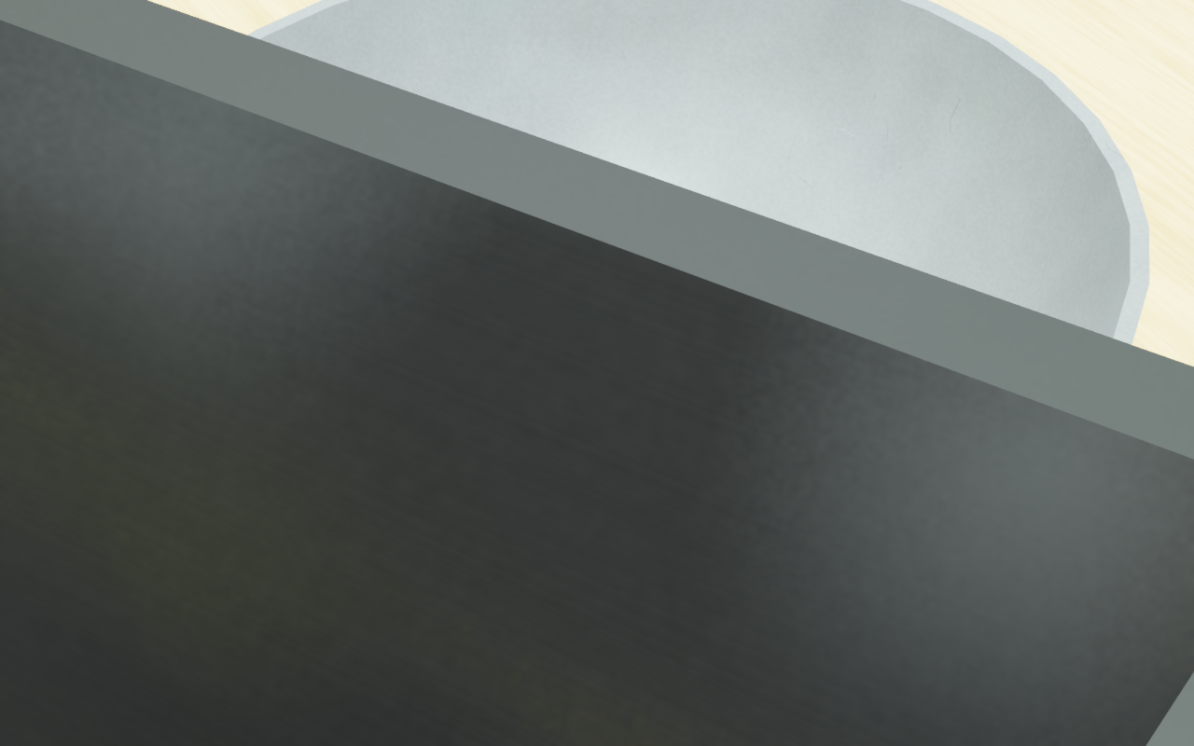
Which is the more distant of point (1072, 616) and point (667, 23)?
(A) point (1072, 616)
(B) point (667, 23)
(B) point (667, 23)
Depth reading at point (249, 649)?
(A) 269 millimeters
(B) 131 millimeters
(A) 269 millimeters
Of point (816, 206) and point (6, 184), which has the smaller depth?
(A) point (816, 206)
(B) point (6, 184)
(B) point (6, 184)
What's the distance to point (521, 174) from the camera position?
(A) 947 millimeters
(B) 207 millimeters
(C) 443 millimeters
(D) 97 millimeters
(B) 207 millimeters
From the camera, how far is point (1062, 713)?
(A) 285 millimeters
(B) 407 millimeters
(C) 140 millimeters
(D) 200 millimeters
(D) 200 millimeters
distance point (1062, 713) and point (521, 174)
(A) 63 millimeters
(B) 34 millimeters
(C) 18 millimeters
(A) 63 millimeters
